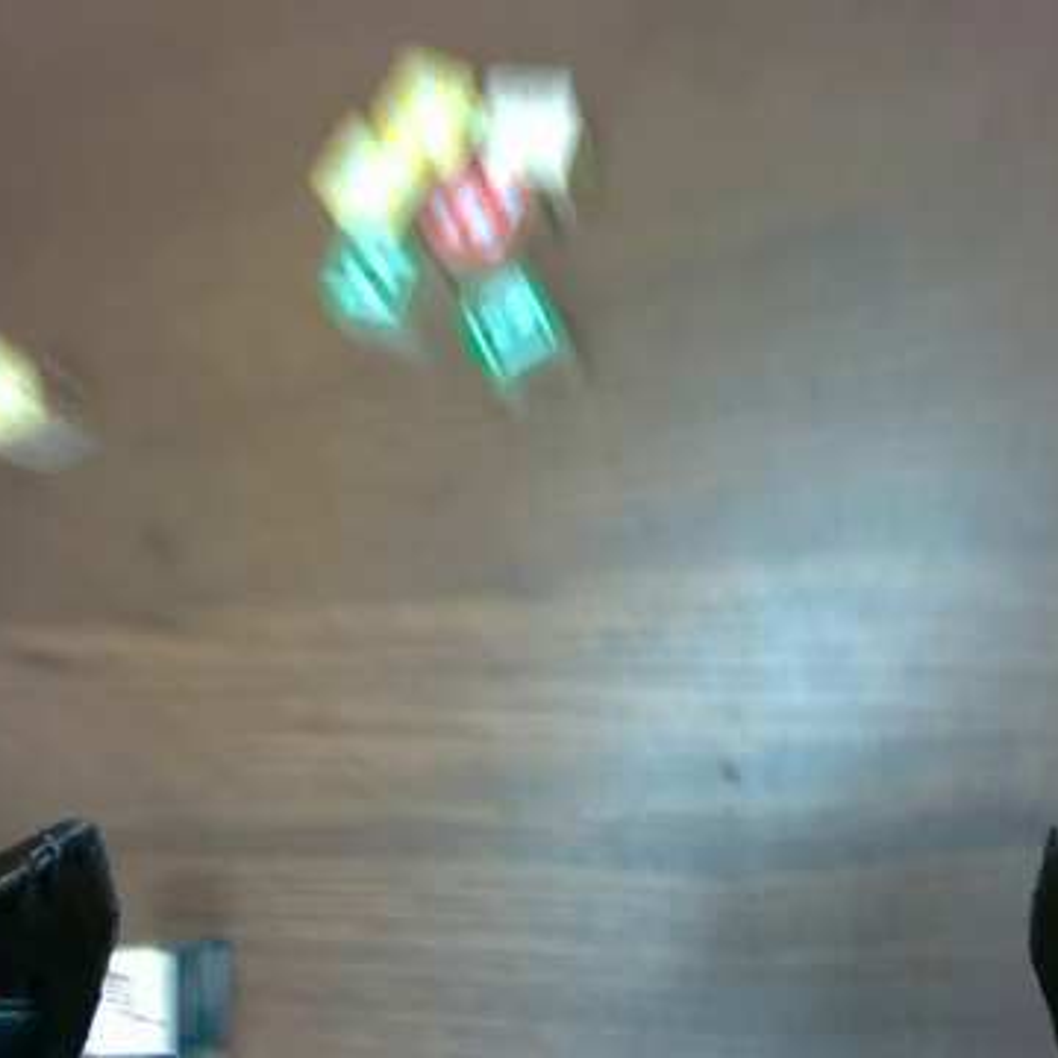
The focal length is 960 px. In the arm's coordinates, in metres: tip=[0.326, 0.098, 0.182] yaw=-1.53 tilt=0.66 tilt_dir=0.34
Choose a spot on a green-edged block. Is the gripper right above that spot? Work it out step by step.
Green-edged block: pixel (506, 321)
Going straight down, the gripper lands at: (720, 769)
Error right in the image ≈ -0.062 m
Error up in the image ≈ 0.140 m
Image right, in the arm's axes = (cos(yaw), sin(yaw)) = (cos(-1.53), sin(-1.53)) = (0.041, -0.999)
Image up, in the arm's axes = (-sin(yaw), cos(yaw)) = (0.999, 0.041)
Move = error right * image right + error up * image up = -0.062 * (0.041, -0.999) + 0.140 * (0.999, 0.041) = (0.137, 0.068) m
Goal = tip + move = (0.326, 0.098) + (0.137, 0.068) = (0.463, 0.166) m
Length of the move = sqrt(0.137^2 + 0.068^2) = 0.153 m
Lined up (within 0.02 m)? 0.153 >= 0.02, so no
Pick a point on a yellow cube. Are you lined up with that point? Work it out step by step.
Yellow cube: pixel (371, 177)
Going straight down, the gripper lands at: (720, 769)
Error right in the image ≈ -0.114 m
Error up in the image ≈ 0.200 m
Image right, in the arm's axes = (cos(yaw), sin(yaw)) = (cos(-1.53), sin(-1.53)) = (0.041, -0.999)
Image up, in the arm's axes = (-sin(yaw), cos(yaw)) = (0.999, 0.041)
Move = error right * image right + error up * image up = -0.114 * (0.041, -0.999) + 0.200 * (0.999, 0.041) = (0.195, 0.122) m
Goal = tip + move = (0.326, 0.098) + (0.195, 0.122) = (0.521, 0.220) m
Length of the move = sqrt(0.195^2 + 0.122^2) = 0.230 m
Lined up (within 0.02 m)? 0.230 >= 0.02, so no
